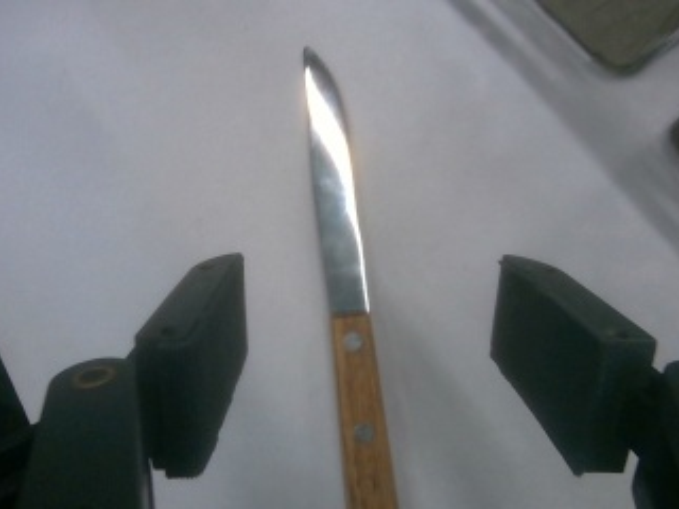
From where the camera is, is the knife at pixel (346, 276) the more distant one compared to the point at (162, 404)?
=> yes
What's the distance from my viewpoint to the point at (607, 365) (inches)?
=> 2.7 in
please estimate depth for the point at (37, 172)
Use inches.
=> 7.1 in
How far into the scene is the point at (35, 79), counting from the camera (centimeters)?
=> 19.0 cm
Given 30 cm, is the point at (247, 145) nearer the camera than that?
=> yes
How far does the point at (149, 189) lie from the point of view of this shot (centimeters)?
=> 17.5 cm
